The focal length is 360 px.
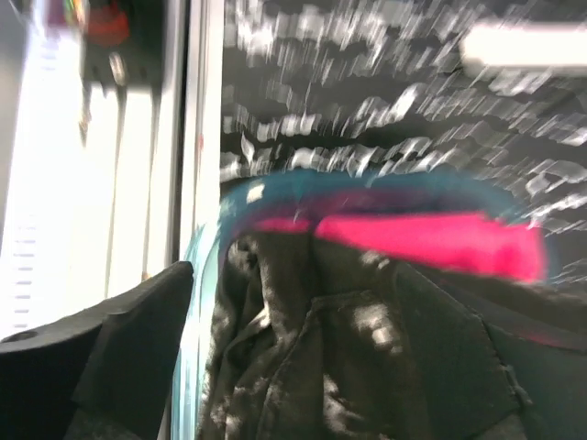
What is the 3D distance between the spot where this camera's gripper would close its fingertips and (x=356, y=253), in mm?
90

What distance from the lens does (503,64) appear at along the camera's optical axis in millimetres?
358

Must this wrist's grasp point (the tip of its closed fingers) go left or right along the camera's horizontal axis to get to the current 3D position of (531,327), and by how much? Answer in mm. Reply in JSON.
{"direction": "right", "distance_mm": 54}

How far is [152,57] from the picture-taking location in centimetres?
33.5

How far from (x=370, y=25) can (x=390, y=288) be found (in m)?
0.292

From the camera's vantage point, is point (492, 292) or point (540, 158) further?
point (540, 158)

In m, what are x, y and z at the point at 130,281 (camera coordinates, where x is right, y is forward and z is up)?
(-0.140, 0.300, -0.049)

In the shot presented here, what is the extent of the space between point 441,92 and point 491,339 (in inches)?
13.62

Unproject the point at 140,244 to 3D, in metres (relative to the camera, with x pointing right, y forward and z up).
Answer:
(-0.134, 0.307, -0.017)

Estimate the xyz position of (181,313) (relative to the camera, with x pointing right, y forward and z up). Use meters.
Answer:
(-0.043, 0.134, -0.034)

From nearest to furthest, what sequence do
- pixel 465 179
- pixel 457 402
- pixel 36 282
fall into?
1. pixel 457 402
2. pixel 36 282
3. pixel 465 179

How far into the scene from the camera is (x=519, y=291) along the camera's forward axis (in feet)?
0.679

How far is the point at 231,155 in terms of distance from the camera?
329 millimetres

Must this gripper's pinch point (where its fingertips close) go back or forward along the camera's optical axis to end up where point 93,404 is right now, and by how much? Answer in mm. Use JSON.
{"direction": "back", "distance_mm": 72}

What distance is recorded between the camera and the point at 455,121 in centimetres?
36.0

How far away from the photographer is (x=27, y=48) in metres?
0.329

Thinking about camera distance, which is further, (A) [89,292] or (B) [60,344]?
(A) [89,292]

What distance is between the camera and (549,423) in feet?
0.204

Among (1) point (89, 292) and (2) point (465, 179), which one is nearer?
(1) point (89, 292)

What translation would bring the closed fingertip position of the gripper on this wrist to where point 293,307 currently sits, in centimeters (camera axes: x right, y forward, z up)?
(-0.1, 7.3, -3.2)

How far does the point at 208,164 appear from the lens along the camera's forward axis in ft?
1.068

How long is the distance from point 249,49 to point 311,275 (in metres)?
0.243

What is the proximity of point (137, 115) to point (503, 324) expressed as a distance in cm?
33.6

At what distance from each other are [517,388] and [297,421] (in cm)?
19.5

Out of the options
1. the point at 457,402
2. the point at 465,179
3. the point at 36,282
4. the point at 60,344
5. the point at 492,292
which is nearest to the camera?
the point at 60,344

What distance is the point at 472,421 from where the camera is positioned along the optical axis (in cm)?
8.4

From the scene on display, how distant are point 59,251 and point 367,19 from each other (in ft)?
1.209
